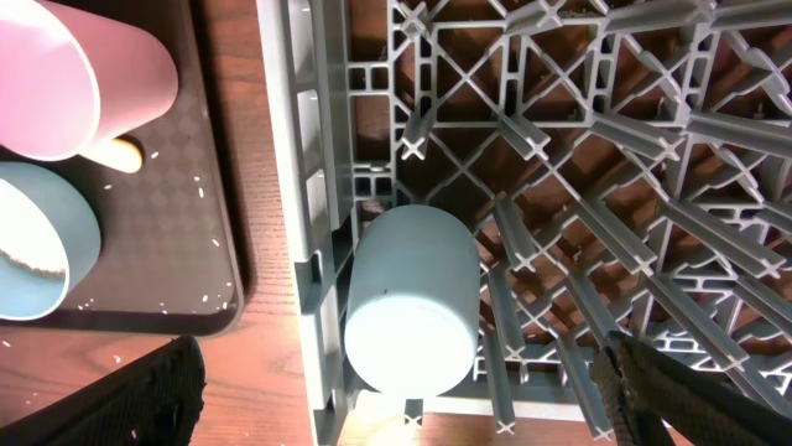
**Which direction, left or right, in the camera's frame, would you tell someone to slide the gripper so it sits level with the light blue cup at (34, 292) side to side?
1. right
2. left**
2

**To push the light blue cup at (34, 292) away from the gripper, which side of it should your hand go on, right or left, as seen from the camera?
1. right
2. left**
1

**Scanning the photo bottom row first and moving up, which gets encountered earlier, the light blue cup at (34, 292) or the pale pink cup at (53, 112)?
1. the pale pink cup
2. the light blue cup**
2

